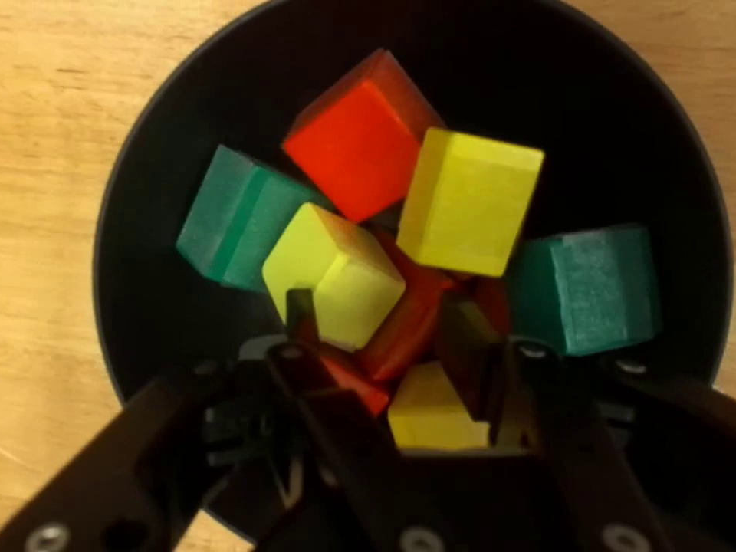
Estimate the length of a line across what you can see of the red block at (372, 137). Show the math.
Physical size: about 4.1 cm
Edge pixels: (317, 185), (422, 96)
Size in pixels = sqrt((422 - 317)^2 + (185 - 96)^2) = 138 px
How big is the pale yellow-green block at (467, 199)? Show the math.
Physical size: about 3.5 cm
Edge pixels: (446, 269), (486, 139)
Size in pixels = sqrt((486 - 446)^2 + (269 - 139)^2) = 136 px
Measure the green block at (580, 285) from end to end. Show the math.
Physical size: about 3.5 cm
Edge pixels: (572, 233), (591, 353)
Size in pixels = sqrt((591 - 572)^2 + (353 - 233)^2) = 121 px
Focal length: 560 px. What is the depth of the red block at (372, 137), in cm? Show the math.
Distance = focal length * physical size / size in pixels = 560 * 4.1 / 138 = 16.6 cm
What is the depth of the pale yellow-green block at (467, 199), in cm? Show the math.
Distance = focal length * physical size / size in pixels = 560 * 3.5 / 136 = 14.4 cm
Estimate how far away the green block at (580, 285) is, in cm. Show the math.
Distance = focal length * physical size / size in pixels = 560 * 3.5 / 121 = 16.2 cm
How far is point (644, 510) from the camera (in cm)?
7.3
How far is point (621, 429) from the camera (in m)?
0.116
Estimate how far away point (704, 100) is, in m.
0.193
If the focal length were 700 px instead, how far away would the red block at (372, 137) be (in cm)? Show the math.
Distance = focal length * physical size / size in pixels = 700 * 4.1 / 138 = 20.8 cm
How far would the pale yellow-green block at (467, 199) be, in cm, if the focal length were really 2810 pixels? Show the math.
Distance = focal length * physical size / size in pixels = 2810 * 3.5 / 136 = 72.3 cm
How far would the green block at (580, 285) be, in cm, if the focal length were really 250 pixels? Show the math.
Distance = focal length * physical size / size in pixels = 250 * 3.5 / 121 = 7.2 cm
